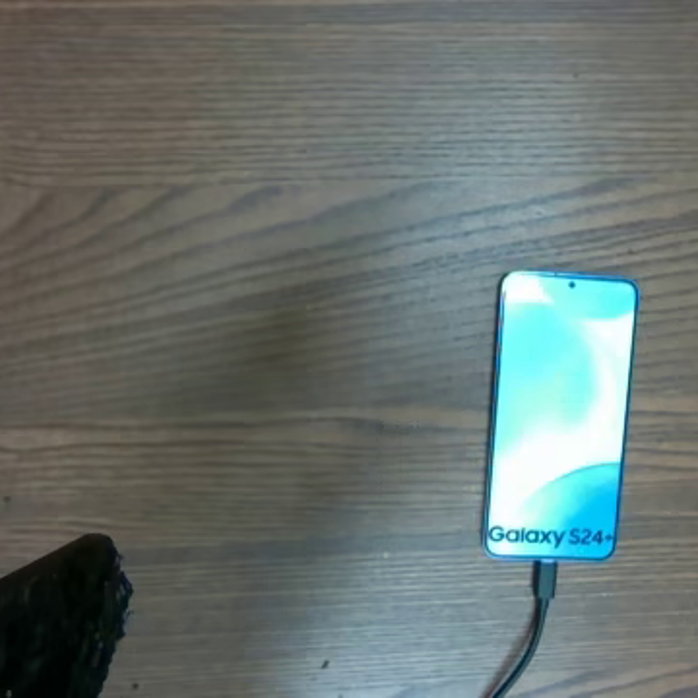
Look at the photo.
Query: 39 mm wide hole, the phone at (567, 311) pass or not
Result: no
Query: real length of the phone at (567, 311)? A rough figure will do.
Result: 158 mm
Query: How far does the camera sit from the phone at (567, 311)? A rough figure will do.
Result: 339 mm
